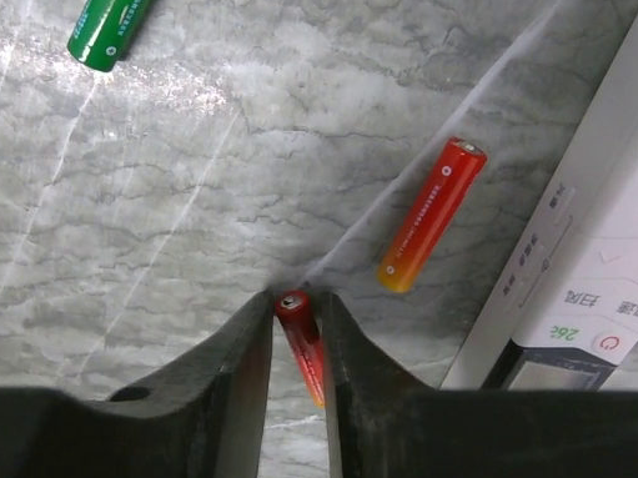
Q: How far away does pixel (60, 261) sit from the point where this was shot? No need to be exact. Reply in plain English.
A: The camera is separated from pixel (60, 261) by 0.15 meters.
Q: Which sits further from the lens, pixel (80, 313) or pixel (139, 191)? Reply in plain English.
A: Between pixel (139, 191) and pixel (80, 313), the greater distance from the camera belongs to pixel (80, 313).
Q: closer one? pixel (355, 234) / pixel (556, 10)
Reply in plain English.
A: Looking at pixel (355, 234) and pixel (556, 10), what sits nearer the lens is pixel (556, 10).
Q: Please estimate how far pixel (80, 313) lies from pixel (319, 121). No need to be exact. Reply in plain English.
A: The real-world distance between pixel (80, 313) and pixel (319, 121) is approximately 0.10 meters.
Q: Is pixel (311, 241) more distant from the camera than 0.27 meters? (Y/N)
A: N.
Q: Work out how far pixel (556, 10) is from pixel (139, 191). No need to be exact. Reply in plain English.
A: distance from pixel (556, 10) to pixel (139, 191) is roughly 0.11 meters
